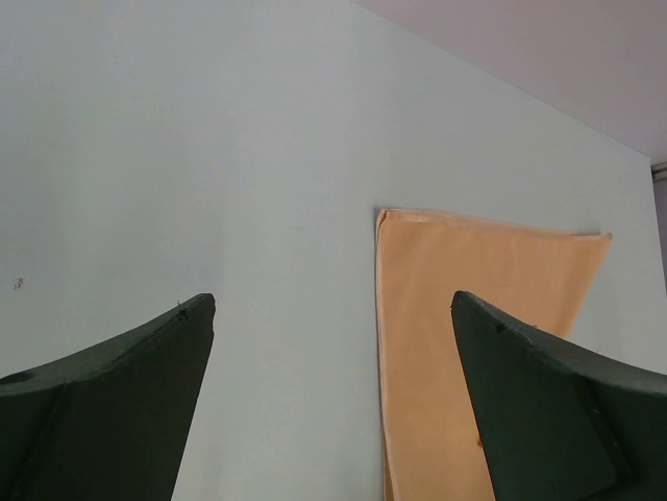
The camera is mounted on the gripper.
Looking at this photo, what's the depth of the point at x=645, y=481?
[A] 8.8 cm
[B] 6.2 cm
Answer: B
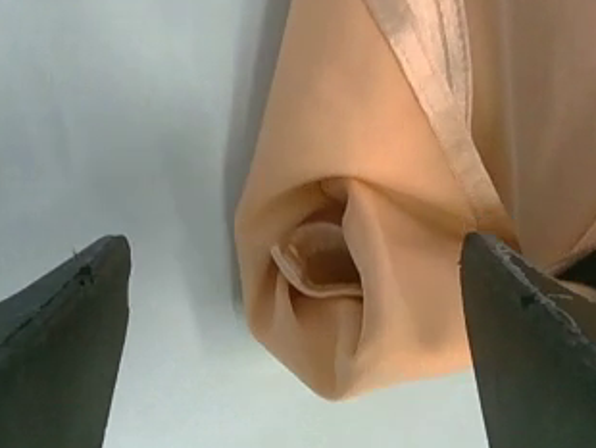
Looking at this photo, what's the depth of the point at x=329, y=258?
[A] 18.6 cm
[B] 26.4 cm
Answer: A
